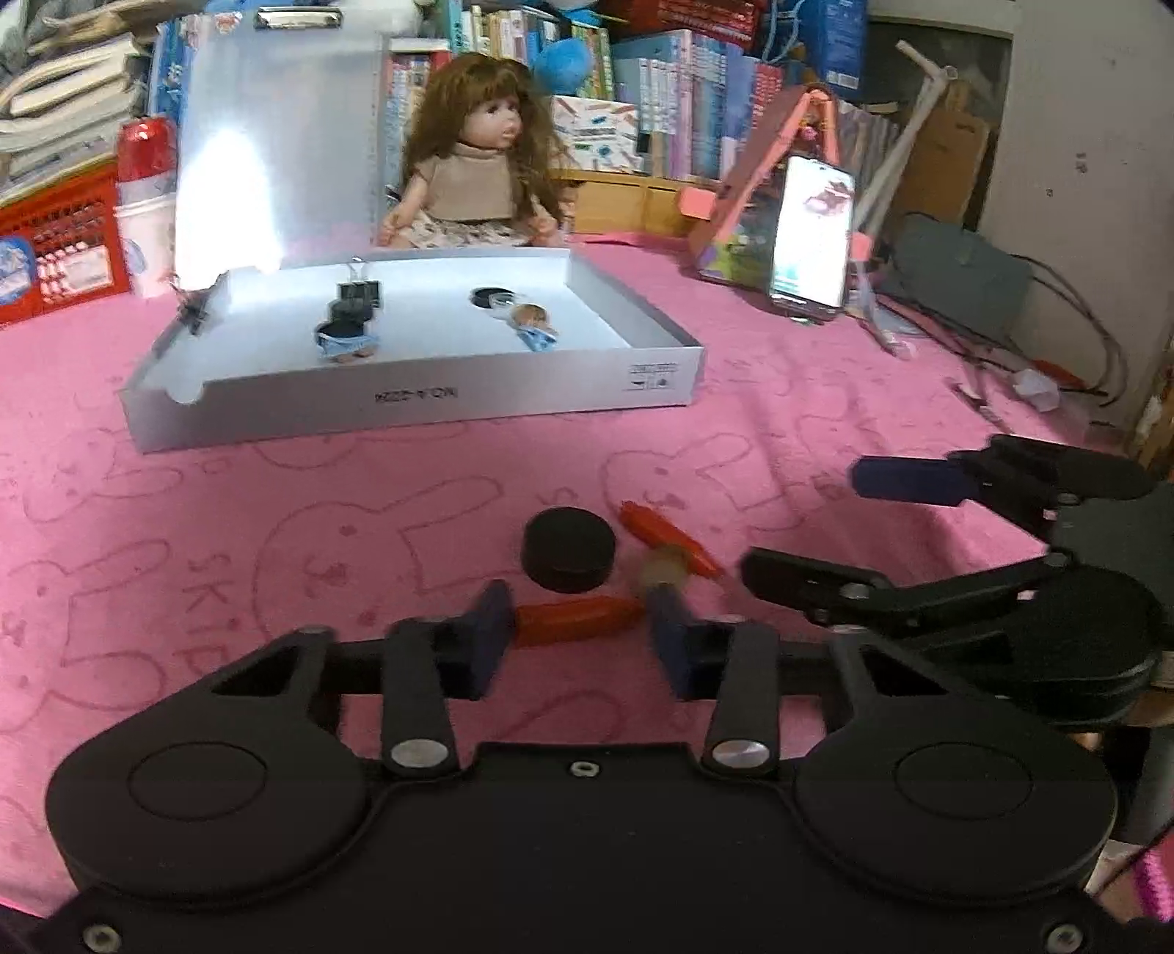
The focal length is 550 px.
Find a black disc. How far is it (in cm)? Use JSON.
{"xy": [569, 544], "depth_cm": 18.7}
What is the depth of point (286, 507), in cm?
19.5
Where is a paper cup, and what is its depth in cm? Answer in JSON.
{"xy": [144, 223], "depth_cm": 35.2}
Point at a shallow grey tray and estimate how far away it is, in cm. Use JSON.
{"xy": [246, 379], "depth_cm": 20.5}
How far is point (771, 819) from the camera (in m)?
0.047
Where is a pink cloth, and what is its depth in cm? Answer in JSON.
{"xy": [144, 571], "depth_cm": 15.2}
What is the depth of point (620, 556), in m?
0.200
